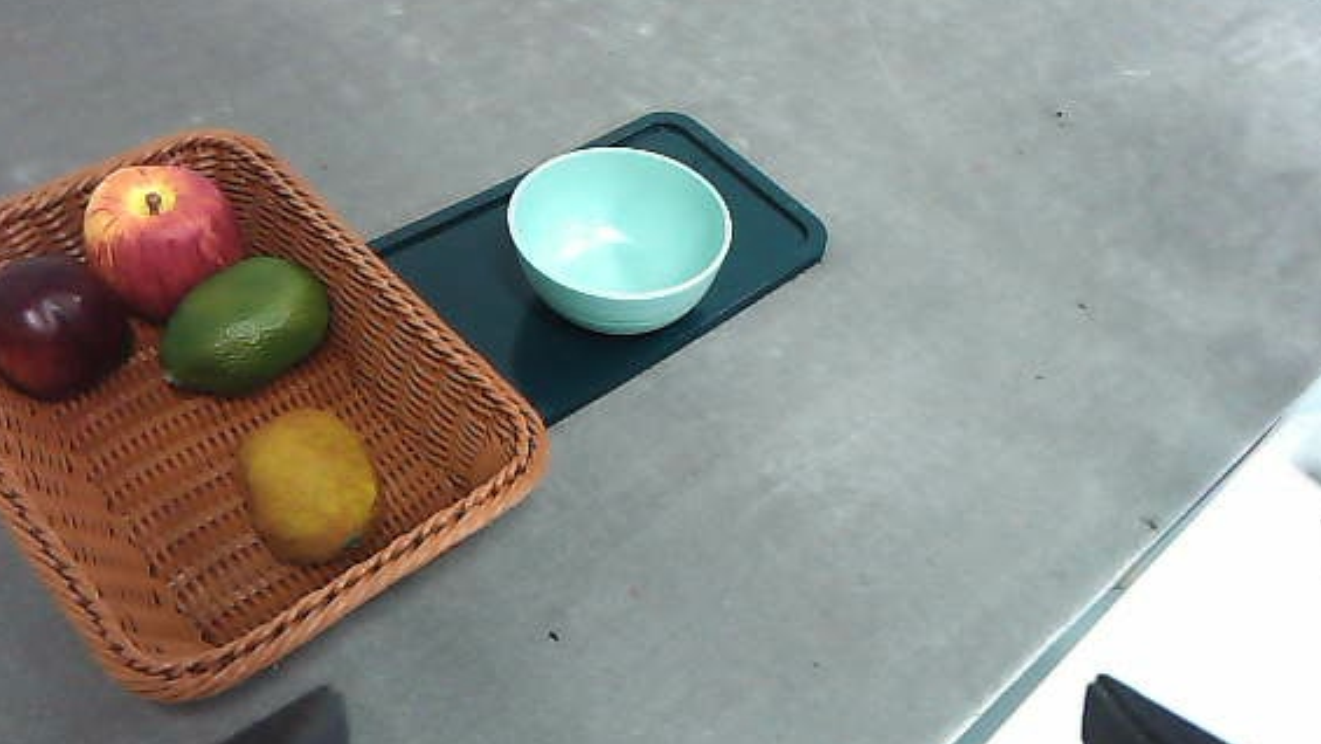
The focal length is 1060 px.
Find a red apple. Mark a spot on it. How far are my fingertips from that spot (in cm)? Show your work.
Where the fingertips would meet: pixel (727, 710), depth: about 12.3 cm
Red apple: pixel (155, 237), depth: about 50.3 cm
Forward = object depth - fingertip depth = 50.3 - 12.3 = 38.0 cm
Right of the fingertips: about -26.6 cm
Down from the fingertips: about -13.2 cm
Total distance = sqrt(forward^2 + right^2 + down^2) = sqrt(38.0^2 + (-26.6)^2 + (-13.2)^2) = 48.2 cm
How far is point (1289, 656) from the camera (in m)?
0.526
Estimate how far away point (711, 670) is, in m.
0.485
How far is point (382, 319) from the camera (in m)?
0.520
